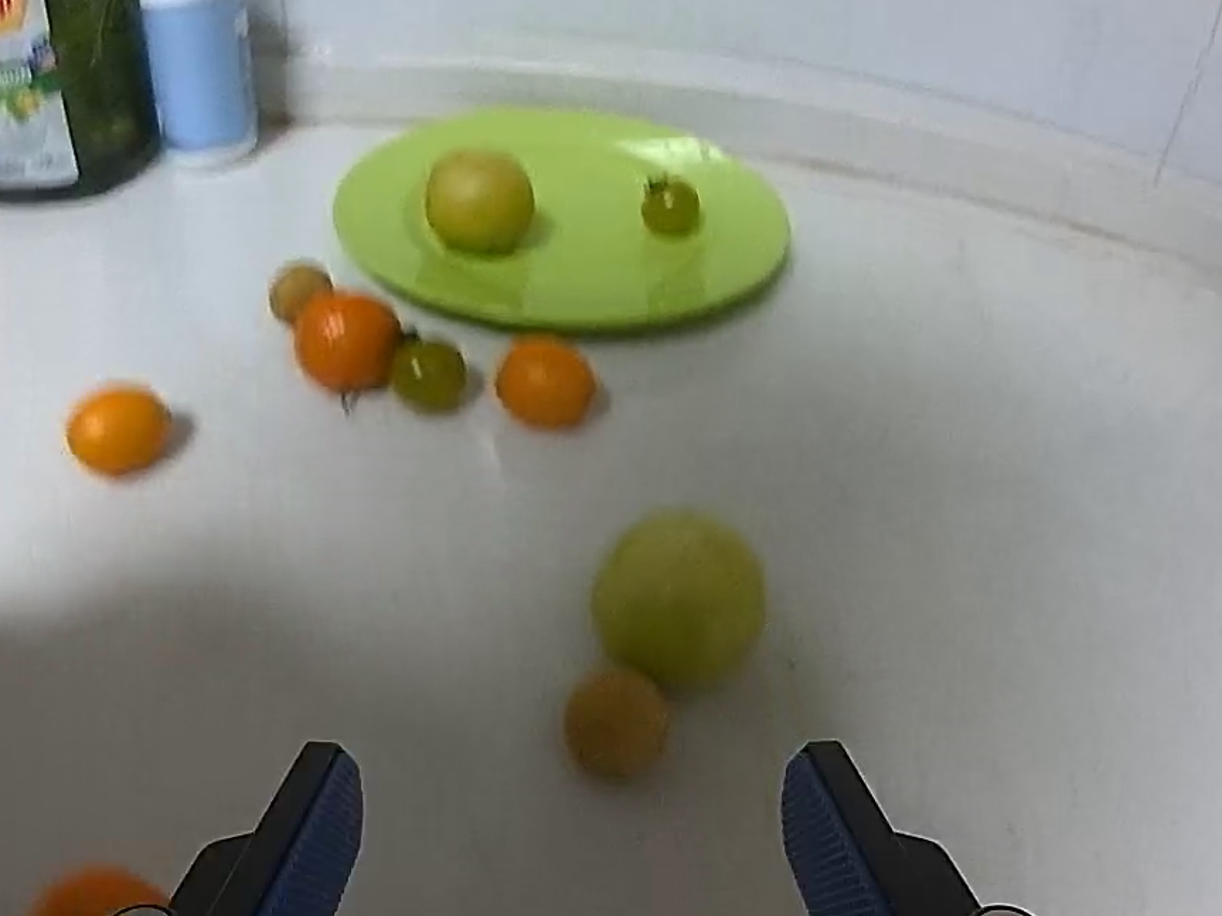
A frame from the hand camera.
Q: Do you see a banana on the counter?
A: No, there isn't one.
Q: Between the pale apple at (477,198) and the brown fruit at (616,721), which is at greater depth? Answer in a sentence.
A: My answer is the pale apple.
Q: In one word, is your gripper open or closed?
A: Open
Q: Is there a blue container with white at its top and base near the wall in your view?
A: Yes, there is.
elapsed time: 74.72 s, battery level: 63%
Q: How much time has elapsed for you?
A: The elapsed time is 74.72 s.
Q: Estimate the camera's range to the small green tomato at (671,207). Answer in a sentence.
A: The small green tomato at (671,207) sits about 404mm away.
